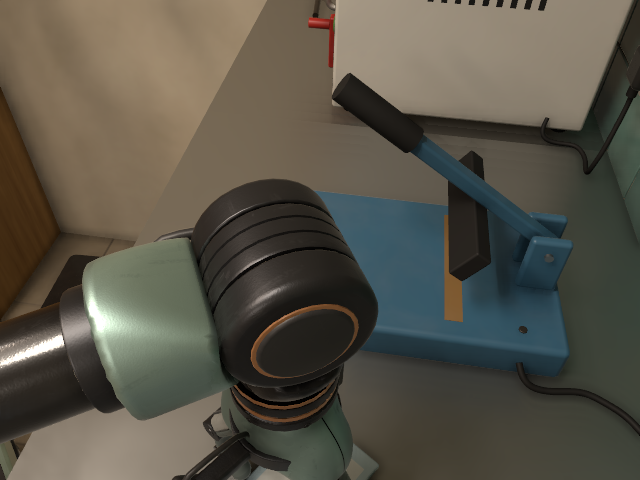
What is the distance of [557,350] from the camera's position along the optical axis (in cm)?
48.7

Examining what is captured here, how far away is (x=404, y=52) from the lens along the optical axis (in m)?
0.73

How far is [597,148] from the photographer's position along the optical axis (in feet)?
2.51

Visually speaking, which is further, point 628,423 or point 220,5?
point 220,5

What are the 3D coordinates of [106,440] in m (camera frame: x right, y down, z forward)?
(-0.173, 0.162, 0.463)

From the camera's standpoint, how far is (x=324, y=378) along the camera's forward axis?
260 millimetres

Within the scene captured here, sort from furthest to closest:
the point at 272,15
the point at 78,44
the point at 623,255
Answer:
the point at 78,44, the point at 272,15, the point at 623,255

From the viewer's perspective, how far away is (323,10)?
106.0 centimetres

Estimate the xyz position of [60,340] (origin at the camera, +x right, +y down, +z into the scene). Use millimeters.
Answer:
(-100, 39, 221)

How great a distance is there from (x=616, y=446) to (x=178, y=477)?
1.189 ft

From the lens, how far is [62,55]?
141.4cm

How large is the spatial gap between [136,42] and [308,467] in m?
1.28

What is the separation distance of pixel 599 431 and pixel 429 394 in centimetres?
14.2

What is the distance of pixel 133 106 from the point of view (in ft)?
4.88

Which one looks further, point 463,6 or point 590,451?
point 463,6

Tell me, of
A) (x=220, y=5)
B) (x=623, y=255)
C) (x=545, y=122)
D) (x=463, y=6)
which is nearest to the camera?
(x=623, y=255)

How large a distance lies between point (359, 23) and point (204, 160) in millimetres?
259

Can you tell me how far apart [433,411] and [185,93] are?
116.3 centimetres

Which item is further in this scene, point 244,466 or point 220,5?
point 220,5

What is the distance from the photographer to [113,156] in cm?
161.9

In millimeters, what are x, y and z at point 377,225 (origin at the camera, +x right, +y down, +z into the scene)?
(59, -15, 592)

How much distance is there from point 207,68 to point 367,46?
0.75 m

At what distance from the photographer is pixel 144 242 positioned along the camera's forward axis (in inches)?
24.56
